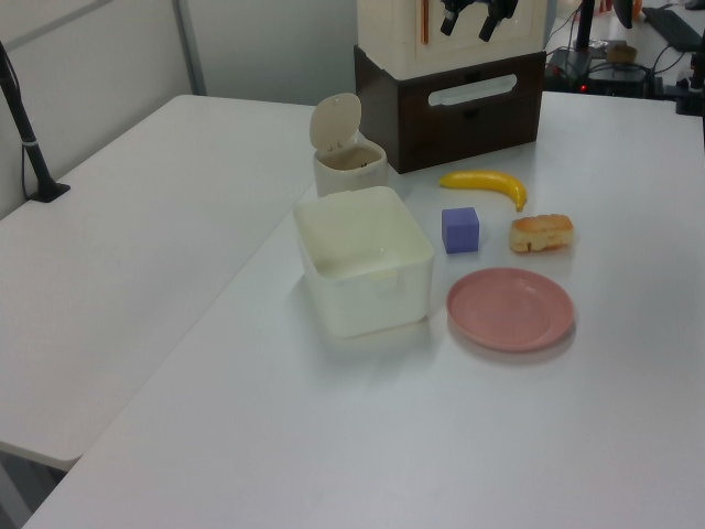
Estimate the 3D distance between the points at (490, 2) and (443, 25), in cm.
8.7
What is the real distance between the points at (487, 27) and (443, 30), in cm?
10.0
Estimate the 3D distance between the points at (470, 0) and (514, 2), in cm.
10.4
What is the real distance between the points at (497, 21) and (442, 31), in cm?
10.7
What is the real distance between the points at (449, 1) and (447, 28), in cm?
4.8
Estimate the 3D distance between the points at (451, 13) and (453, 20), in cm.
1.2
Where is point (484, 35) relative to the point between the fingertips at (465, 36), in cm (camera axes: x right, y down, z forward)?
3.6, -0.9, 2.2
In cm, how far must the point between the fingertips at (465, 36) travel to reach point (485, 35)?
4.4
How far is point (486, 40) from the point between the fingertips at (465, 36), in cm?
4.4
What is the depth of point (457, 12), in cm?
108.5
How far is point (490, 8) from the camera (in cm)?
114.1
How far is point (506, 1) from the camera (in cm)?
114.0
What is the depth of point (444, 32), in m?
1.11
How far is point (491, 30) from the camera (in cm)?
115.1
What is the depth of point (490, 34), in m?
1.16
